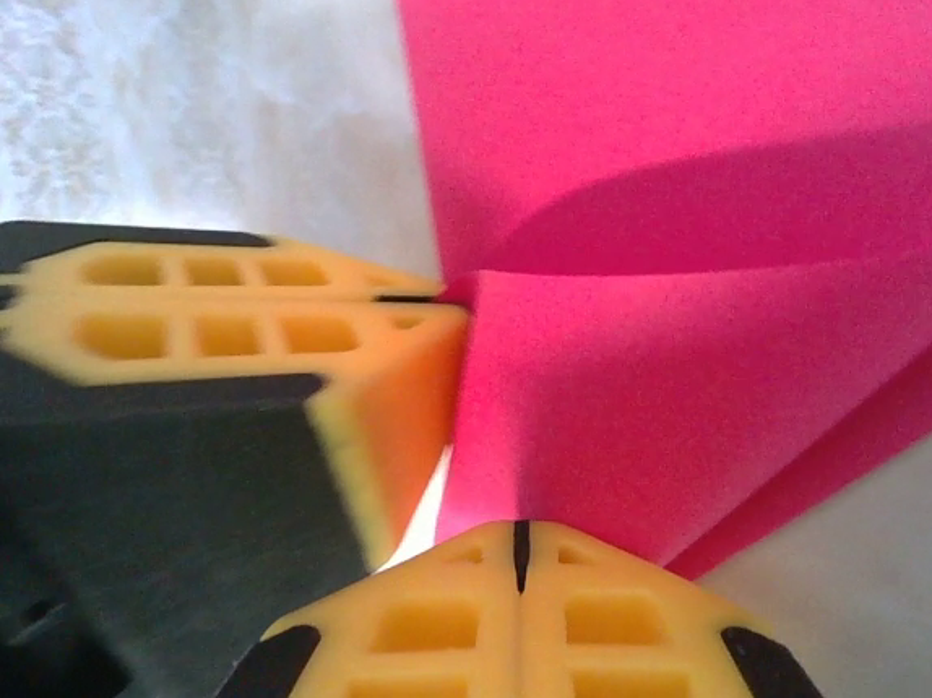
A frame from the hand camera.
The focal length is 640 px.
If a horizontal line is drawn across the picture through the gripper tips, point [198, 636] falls below it.
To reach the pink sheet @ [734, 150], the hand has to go right.
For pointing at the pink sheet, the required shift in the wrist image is up.
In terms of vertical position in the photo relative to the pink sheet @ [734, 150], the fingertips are further down.
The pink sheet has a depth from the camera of 7.5 centimetres.
